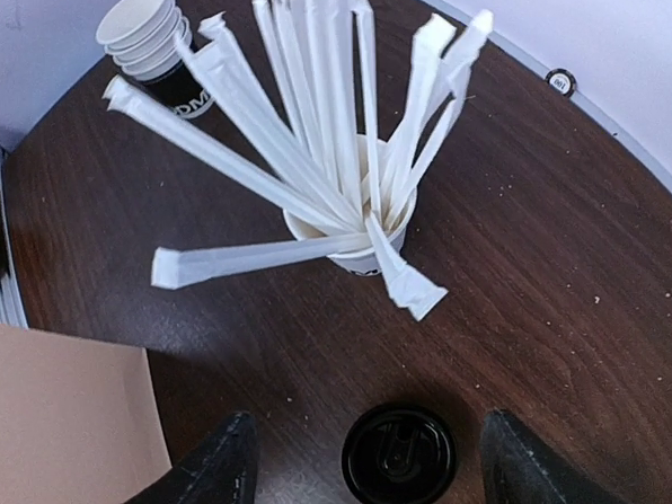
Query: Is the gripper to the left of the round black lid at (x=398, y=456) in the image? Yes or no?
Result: Yes.
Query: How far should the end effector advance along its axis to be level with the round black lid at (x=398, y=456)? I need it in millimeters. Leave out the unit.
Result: 110
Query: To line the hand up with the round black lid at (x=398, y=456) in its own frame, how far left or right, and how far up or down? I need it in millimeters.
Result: right 26 / down 182
